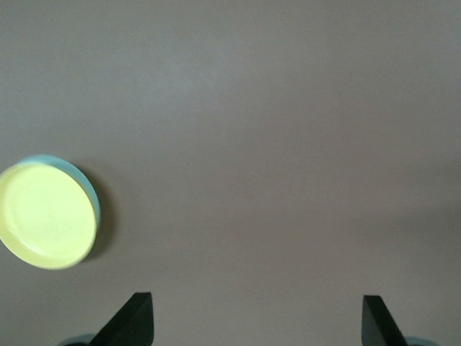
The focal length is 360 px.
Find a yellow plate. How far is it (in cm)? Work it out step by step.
Location: (41, 213)
Opposite edges: (1, 174), (84, 257)
Span in pixels = √((84 - 1)² + (257 - 174)²) = 117 px
Actual span ≈ 19.2 cm
Distance = focal length · actual span / span in pixels = 360 · 19.2 / 117 = 59.1 cm
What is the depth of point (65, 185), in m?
0.600
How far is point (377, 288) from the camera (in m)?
0.590
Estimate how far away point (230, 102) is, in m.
0.554
